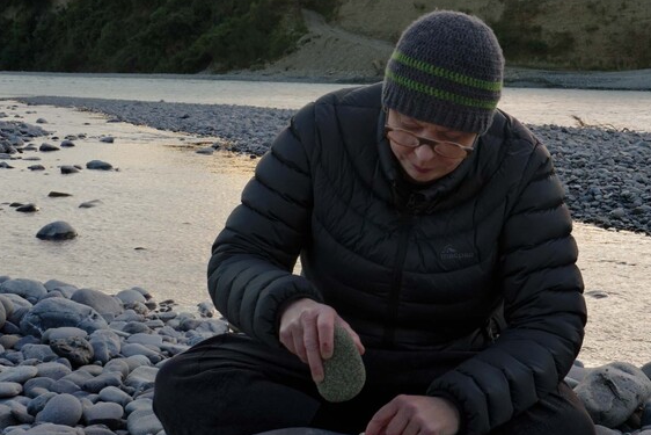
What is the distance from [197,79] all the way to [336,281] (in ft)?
141

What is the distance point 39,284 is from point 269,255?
2.83 m

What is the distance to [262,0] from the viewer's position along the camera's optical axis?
5469 cm

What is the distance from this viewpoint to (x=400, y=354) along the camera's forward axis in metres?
2.77

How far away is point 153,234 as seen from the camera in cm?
731

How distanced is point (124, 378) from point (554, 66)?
43554 mm

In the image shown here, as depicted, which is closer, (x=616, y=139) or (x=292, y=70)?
(x=616, y=139)

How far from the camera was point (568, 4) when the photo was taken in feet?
153

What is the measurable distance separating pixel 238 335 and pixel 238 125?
13.7 meters

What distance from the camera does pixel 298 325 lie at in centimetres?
243

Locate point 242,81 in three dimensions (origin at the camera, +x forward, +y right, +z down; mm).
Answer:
(44345, -3861, -6407)

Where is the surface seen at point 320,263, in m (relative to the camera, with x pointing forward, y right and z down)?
(2.85, -0.01, 0.14)

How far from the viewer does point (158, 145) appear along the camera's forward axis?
1391 centimetres

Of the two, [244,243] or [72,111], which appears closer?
[244,243]

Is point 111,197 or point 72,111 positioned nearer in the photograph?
point 111,197

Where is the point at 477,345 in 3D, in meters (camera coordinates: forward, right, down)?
(2.87, 0.47, 0.39)

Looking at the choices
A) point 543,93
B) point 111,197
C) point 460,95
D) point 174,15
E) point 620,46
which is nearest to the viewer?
point 460,95

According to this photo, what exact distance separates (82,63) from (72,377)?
207ft

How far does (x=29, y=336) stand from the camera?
4.37 metres

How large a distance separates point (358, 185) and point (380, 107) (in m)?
0.26

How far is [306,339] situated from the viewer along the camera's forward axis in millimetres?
2391

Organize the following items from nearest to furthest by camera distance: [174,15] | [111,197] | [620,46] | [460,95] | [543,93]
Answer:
[460,95]
[111,197]
[543,93]
[620,46]
[174,15]

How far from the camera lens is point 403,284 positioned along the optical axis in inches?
108
